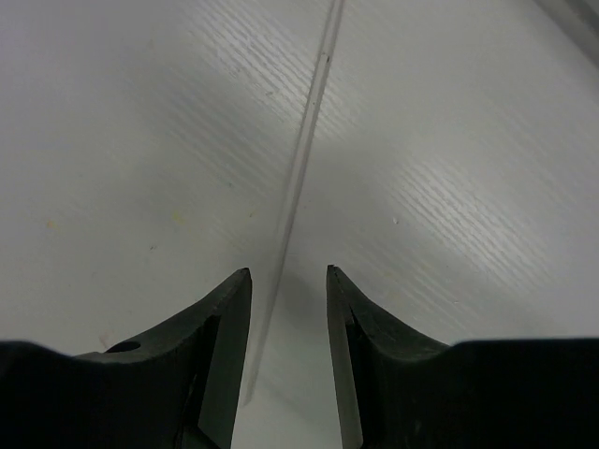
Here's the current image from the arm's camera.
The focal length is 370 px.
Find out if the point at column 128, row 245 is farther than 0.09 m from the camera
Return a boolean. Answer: True
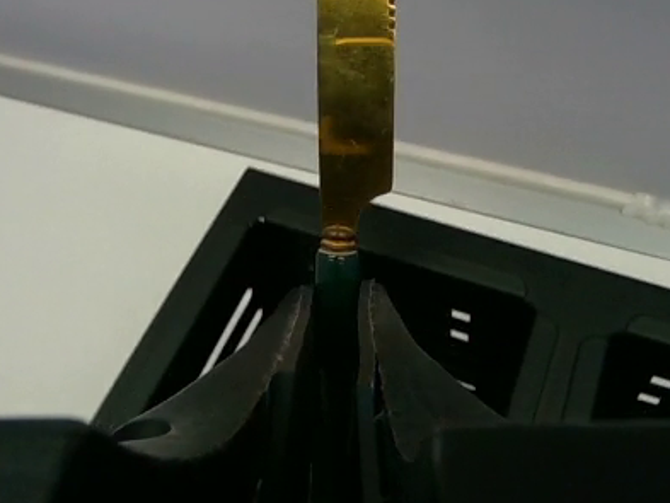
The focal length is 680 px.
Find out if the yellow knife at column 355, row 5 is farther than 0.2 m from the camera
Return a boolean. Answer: False
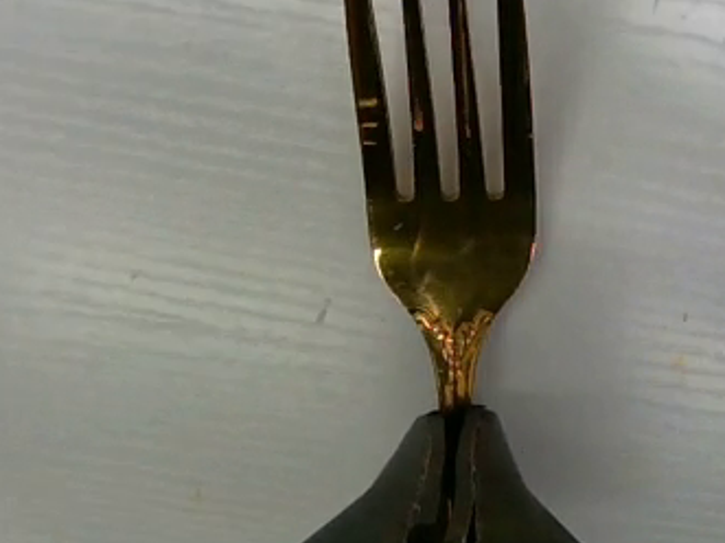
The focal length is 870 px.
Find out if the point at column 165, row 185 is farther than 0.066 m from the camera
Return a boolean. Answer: True
